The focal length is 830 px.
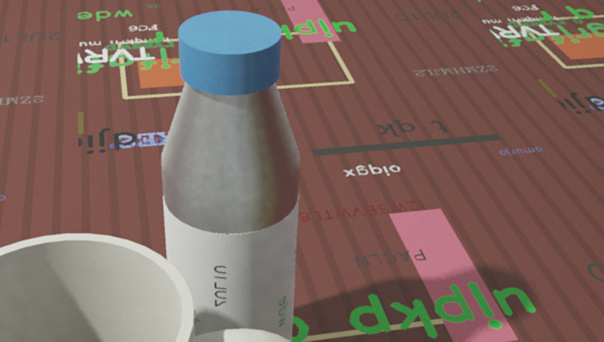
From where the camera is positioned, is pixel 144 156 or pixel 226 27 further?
pixel 144 156

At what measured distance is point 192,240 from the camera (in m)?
0.262

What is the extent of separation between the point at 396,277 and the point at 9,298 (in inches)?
7.12

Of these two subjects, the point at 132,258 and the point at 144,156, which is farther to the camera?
the point at 144,156

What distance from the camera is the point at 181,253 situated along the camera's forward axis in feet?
0.883

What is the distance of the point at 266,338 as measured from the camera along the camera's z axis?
231 mm

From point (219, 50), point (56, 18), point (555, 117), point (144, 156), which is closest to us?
point (219, 50)

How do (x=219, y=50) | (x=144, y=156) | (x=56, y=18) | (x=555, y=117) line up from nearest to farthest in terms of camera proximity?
1. (x=219, y=50)
2. (x=144, y=156)
3. (x=555, y=117)
4. (x=56, y=18)

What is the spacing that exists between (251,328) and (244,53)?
0.099 meters

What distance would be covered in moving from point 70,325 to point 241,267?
5.6cm

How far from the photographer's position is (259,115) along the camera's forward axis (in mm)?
246

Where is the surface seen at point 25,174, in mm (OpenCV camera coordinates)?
(-142, 2, 427)

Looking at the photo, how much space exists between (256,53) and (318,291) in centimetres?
15.6

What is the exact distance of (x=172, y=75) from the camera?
0.523 meters

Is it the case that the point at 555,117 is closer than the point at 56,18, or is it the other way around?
the point at 555,117

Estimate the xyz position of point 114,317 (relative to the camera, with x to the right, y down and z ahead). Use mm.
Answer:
(-58, 46, 260)

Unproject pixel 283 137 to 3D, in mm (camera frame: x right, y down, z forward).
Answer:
(-6, -10, 255)

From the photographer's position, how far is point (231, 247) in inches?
10.25

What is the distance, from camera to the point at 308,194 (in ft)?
1.387

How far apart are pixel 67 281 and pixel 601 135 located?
13.45 inches

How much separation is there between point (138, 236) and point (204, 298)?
0.124 meters

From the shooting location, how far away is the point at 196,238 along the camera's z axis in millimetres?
261

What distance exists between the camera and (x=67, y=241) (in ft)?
0.798
